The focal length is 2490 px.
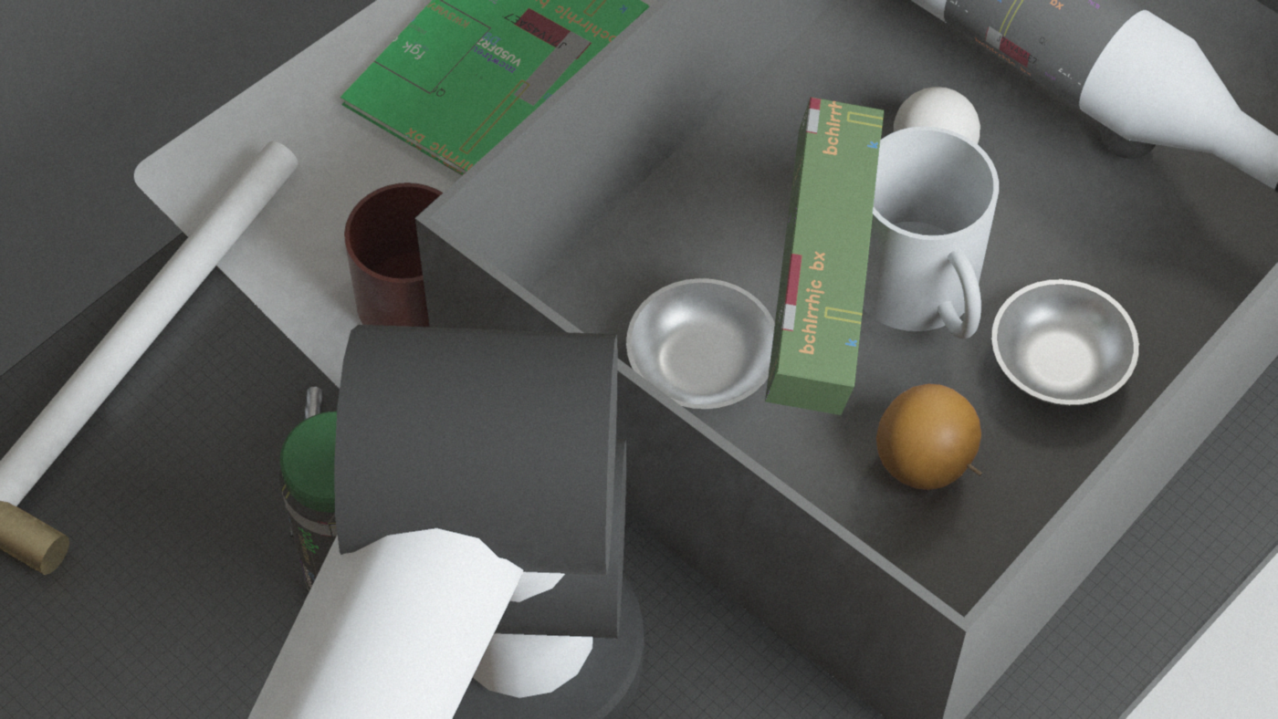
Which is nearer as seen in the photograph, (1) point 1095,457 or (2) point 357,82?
(1) point 1095,457

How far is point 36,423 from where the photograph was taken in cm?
154.1

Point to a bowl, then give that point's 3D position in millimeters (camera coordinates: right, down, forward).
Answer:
(1064, 342), at (272, -11, 1592)

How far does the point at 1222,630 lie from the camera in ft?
8.304

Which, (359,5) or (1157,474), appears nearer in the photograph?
(1157,474)

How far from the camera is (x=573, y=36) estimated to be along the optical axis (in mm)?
1716

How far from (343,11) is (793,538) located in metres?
0.924

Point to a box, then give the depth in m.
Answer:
(825, 257), 1.459 m

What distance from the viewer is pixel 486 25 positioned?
1722mm

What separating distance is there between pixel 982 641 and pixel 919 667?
1.59 inches

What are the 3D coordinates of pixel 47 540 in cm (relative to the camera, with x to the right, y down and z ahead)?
(-35.6, 10.9, 149.6)

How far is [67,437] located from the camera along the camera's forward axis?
1545mm

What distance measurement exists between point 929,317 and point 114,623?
54.2 centimetres

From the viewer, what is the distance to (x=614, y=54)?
1.511 meters

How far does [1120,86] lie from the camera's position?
1579 millimetres

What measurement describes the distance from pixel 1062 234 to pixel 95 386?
2.073 feet

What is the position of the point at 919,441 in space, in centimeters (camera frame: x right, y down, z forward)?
(16.8, 4.9, 149.3)

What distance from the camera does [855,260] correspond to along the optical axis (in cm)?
146.1
